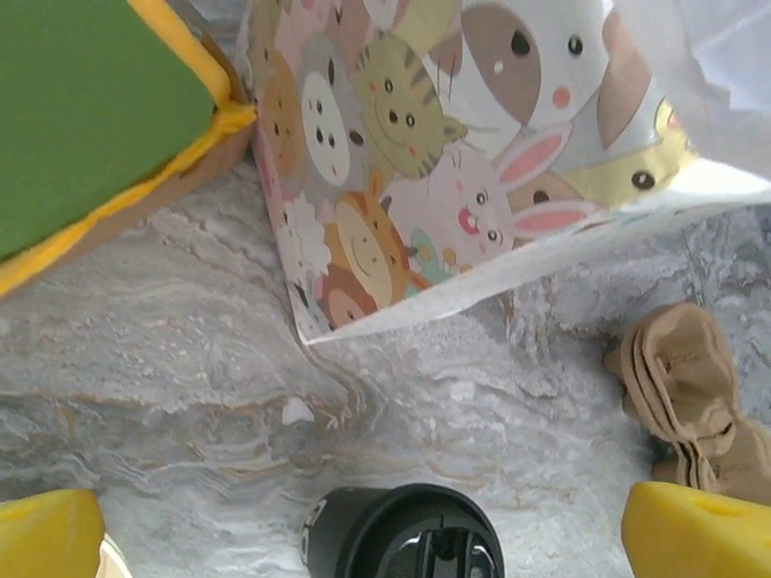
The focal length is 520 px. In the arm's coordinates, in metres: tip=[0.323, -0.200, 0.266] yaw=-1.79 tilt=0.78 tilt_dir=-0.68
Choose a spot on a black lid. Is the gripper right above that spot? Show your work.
Black lid: at (427, 577)
Going straight down, the gripper lands at: (192, 465)
Gap right in the image ≈ 0.090 m
Gap up in the image ≈ -0.046 m
Image right, in the arm's axes = (cos(yaw), sin(yaw)) = (cos(-1.79), sin(-1.79)) = (-0.217, -0.976)
Image up, in the arm's axes = (-sin(yaw), cos(yaw)) = (0.976, -0.217)
Move = gap right * image right + gap up * image up = 0.090 * (-0.217, -0.976) + (-0.046) * (0.976, -0.217) = (-0.064, -0.078) m
Target = tip + move = (0.323, -0.200) + (-0.064, -0.078) = (0.259, -0.278) m
Distance to move = sqrt((-0.064)^2 + (-0.078)^2) = 0.101 m
Lined up (within 0.02 m)? 0.101 >= 0.02, so no
